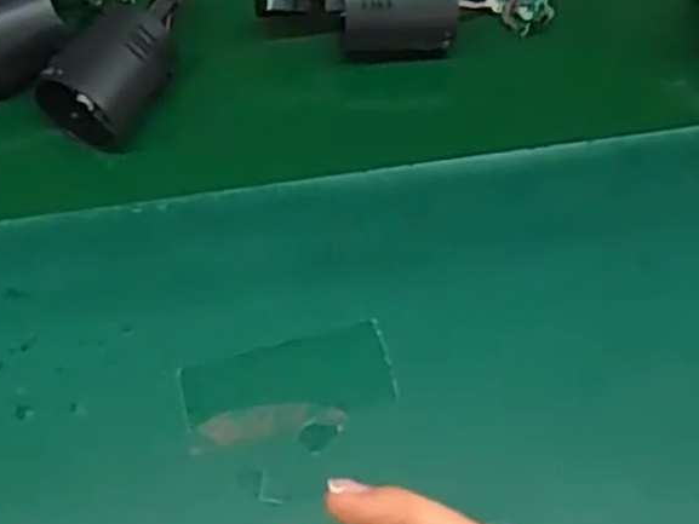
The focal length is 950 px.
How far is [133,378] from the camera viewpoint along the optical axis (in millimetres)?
459

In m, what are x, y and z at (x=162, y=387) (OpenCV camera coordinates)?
(-0.090, 0.061, 0.457)

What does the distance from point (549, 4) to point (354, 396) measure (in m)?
0.282

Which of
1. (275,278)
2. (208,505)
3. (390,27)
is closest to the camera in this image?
(208,505)

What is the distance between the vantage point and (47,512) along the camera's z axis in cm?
42.5

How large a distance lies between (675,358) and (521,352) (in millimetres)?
79

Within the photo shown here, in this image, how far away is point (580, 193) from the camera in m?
0.515

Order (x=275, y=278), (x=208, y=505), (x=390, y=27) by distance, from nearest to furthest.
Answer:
(x=208, y=505) → (x=275, y=278) → (x=390, y=27)

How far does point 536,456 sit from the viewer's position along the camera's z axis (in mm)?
445

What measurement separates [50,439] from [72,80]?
19.2 cm

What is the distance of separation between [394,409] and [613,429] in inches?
4.16

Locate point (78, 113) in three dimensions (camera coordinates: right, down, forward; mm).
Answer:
(-151, -83, 519)

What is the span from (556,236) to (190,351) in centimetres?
19.9

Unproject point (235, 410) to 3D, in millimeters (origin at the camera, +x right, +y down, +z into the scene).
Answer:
(-54, 71, 452)

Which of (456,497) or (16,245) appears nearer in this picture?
(456,497)

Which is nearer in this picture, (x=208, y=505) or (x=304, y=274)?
(x=208, y=505)

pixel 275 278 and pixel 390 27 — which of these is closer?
pixel 275 278

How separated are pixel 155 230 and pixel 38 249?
6.3 cm

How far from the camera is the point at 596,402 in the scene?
466 mm

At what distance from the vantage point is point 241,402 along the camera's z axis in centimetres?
45.5

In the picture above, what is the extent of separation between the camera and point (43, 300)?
48.2 centimetres

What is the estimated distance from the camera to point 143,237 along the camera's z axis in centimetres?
49.9

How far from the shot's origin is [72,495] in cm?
42.8
